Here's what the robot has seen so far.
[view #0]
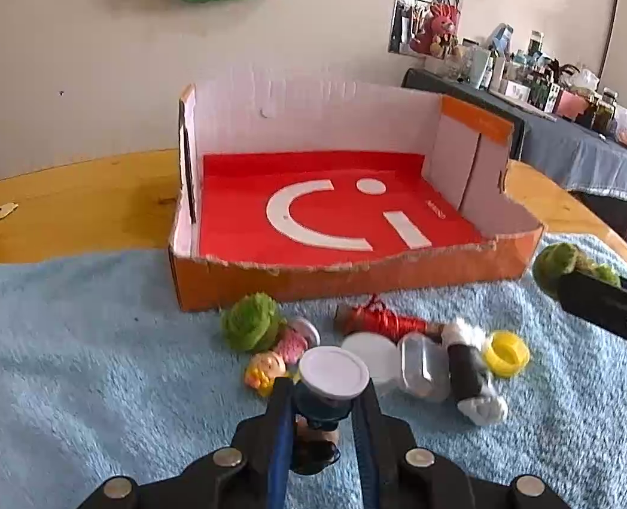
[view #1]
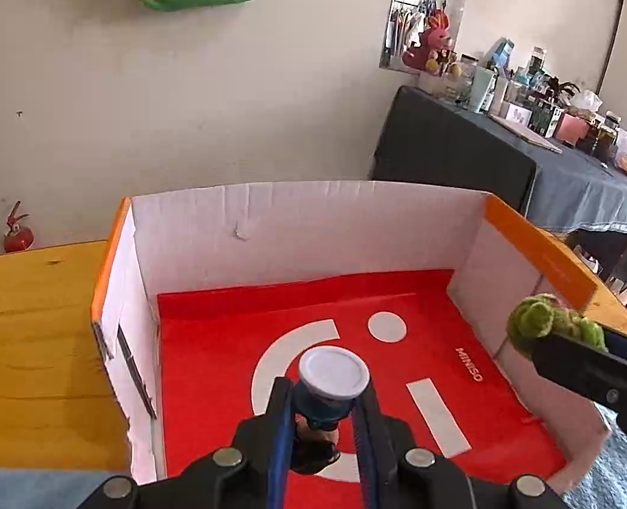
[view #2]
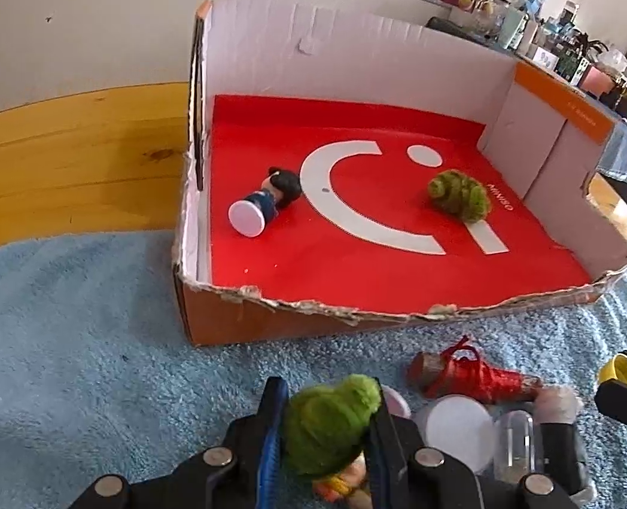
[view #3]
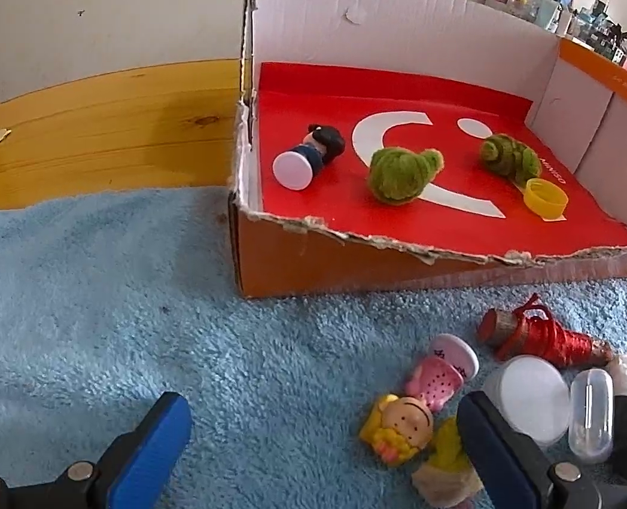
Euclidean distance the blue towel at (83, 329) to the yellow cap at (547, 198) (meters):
0.273
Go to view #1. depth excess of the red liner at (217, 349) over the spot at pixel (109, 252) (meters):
0.096
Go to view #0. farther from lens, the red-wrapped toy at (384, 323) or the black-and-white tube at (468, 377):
red-wrapped toy
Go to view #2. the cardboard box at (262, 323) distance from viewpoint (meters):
0.136
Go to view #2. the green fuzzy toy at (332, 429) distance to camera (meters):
0.089
